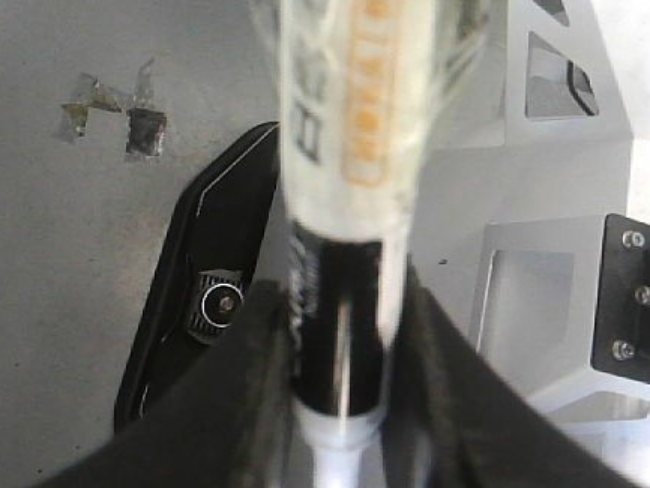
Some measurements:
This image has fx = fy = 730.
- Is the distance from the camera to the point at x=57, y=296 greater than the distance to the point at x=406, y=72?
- yes
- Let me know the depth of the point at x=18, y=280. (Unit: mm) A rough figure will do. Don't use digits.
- nine hundred fifty-six millimetres
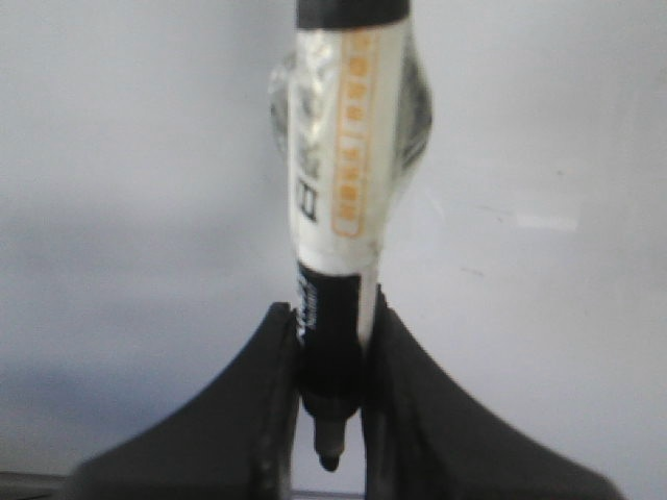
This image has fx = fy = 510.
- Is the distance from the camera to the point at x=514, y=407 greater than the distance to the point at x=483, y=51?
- yes
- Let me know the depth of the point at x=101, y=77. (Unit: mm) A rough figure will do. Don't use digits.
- one hundred thirty millimetres
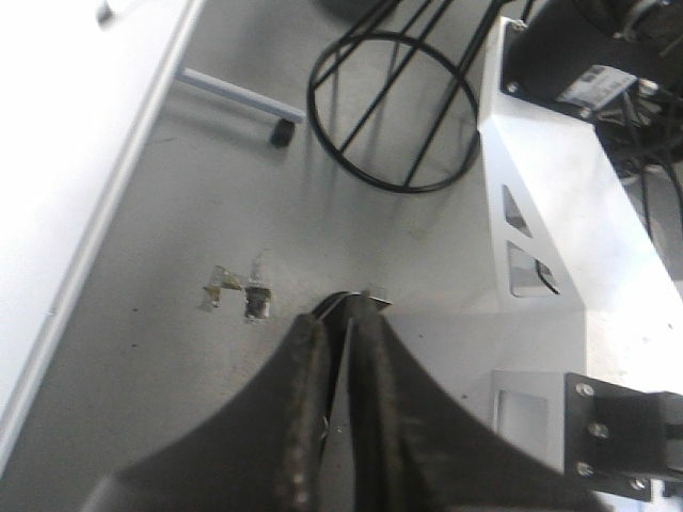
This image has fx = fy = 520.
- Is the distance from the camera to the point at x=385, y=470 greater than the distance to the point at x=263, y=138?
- no
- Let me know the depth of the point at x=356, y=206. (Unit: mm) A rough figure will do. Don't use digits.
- one thousand two hundred fifty-six millimetres
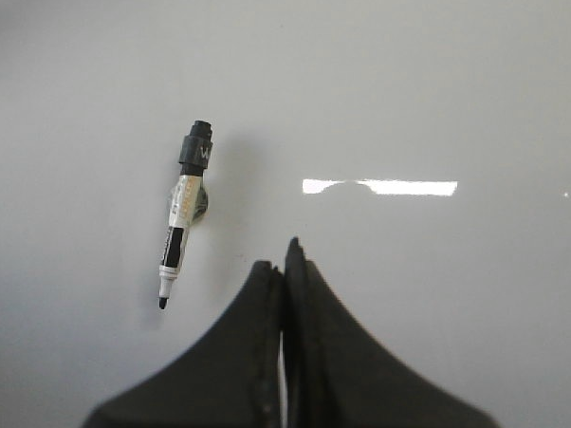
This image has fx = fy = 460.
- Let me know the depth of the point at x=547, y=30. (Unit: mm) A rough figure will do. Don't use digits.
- three hundred seventy-four millimetres
